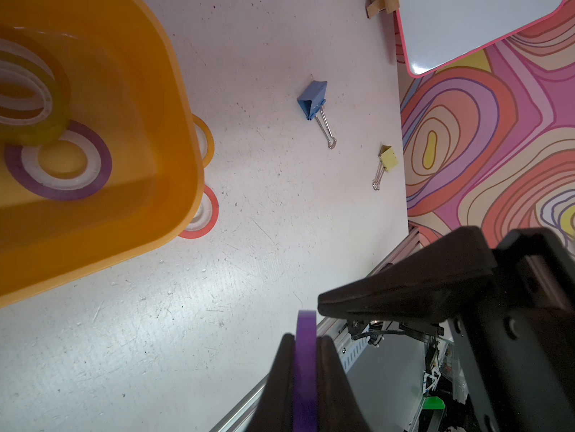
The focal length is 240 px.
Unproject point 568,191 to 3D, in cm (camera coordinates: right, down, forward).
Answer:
(58.2, -4.7, 45.8)

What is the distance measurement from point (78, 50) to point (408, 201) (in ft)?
2.388

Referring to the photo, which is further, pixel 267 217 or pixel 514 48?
pixel 514 48

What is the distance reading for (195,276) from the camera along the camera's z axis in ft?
0.849

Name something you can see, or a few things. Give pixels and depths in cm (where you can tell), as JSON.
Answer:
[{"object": "blue binder clip", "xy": [312, 99], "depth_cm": 33.6}, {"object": "purple transparent tape roll", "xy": [305, 374]}, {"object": "orange tray", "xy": [182, 112], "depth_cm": 18.1}]

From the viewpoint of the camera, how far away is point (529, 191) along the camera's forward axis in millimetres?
500

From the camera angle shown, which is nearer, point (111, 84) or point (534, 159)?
point (111, 84)

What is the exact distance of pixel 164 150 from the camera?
0.716ft

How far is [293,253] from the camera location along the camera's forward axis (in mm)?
353

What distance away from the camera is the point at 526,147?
486 millimetres

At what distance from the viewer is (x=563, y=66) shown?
16.51 inches

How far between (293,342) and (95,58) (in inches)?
9.54

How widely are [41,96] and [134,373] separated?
21.3 centimetres

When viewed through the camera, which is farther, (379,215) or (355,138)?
(379,215)

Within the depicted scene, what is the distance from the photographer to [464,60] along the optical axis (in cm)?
52.0

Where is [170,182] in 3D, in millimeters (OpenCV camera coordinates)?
(-103, -28, 222)

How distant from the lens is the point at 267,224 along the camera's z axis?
31.8 centimetres

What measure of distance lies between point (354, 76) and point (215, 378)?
0.488 meters
